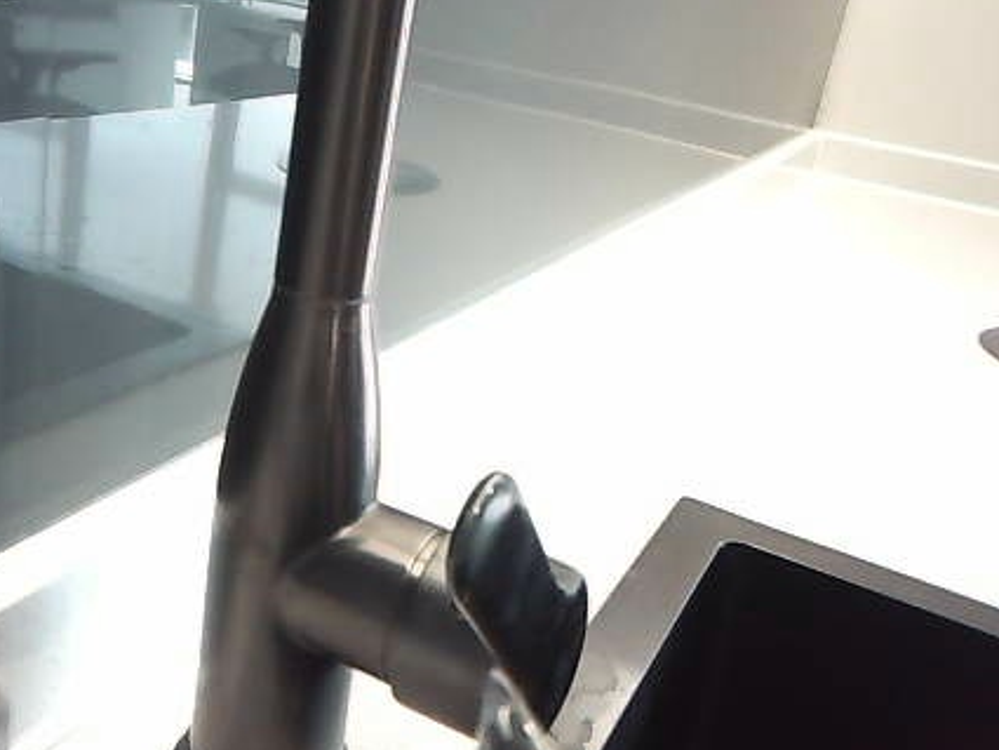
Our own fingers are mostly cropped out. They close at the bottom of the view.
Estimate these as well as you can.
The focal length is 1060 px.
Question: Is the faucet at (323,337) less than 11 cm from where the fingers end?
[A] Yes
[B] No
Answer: B

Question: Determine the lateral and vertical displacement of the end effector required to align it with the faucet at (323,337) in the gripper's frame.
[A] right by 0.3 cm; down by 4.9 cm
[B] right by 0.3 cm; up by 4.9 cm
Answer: A

